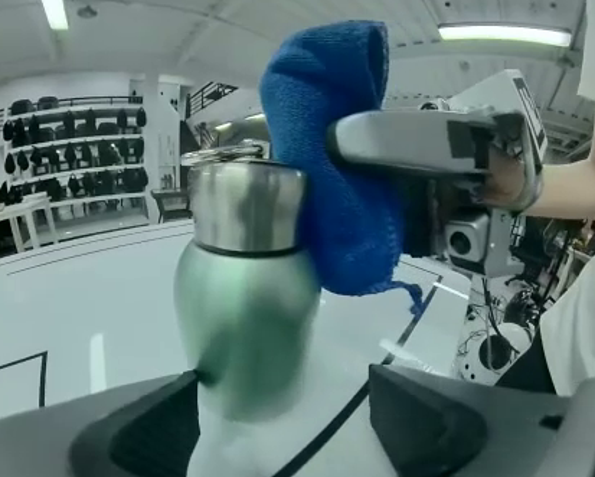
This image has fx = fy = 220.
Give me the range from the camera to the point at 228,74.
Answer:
around 3.388 metres
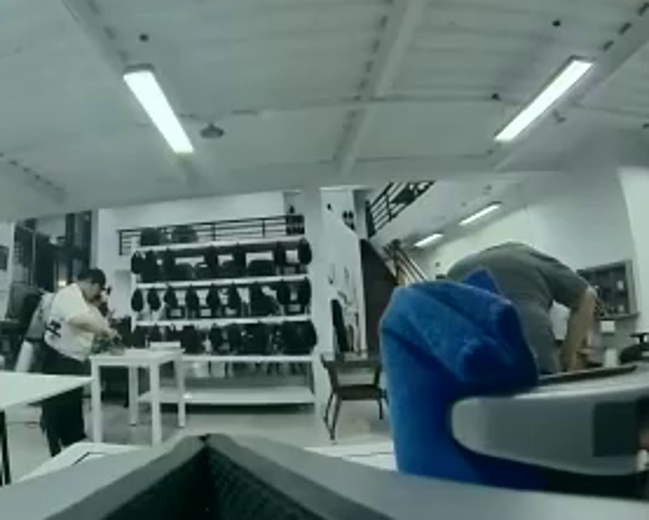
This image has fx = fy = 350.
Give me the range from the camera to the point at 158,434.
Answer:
around 2.274 metres
